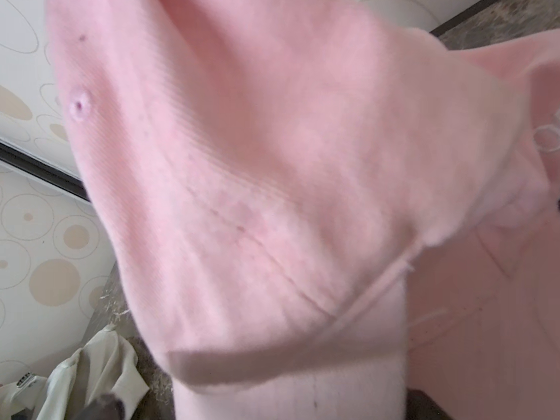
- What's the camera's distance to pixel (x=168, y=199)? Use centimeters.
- 7.2 cm
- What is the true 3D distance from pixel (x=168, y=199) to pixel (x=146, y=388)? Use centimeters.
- 35.0 cm
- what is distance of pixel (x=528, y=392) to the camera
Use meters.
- 0.109 m
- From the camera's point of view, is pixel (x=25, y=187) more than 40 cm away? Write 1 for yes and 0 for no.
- 1
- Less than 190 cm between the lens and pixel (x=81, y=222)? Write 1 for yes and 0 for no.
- 1
